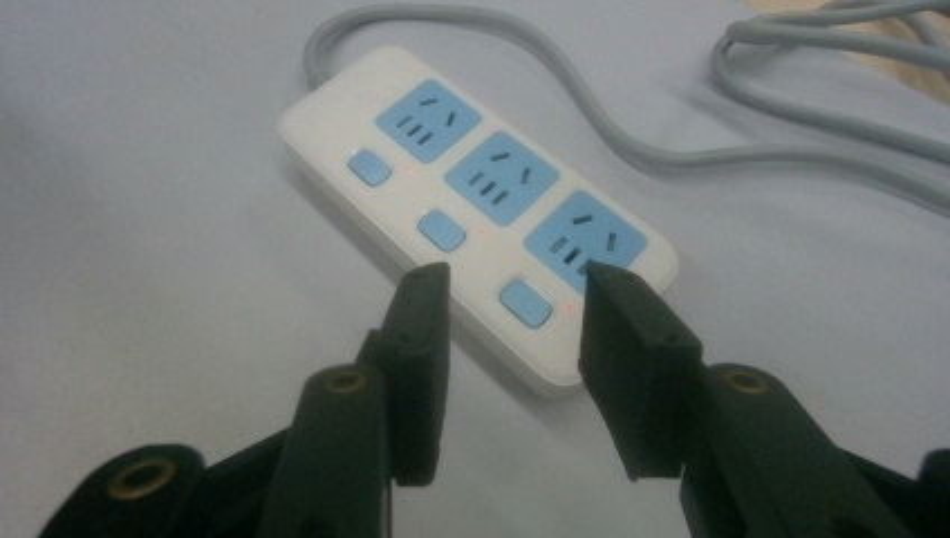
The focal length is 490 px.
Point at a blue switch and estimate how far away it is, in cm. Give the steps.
Position in the image: (523, 299)
Edges: (506, 286), (545, 320)
Span in pixels = √((545 - 506)² + (320 - 286)²) = 52 px
True span ≈ 1.8 cm
Depth = focal length × true span / span in pixels = 490 × 1.8 / 52 = 17.0 cm
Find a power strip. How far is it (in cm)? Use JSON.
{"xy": [462, 198], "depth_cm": 18.8}
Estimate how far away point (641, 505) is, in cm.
17.0
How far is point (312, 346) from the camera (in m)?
0.20
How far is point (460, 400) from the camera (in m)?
0.18
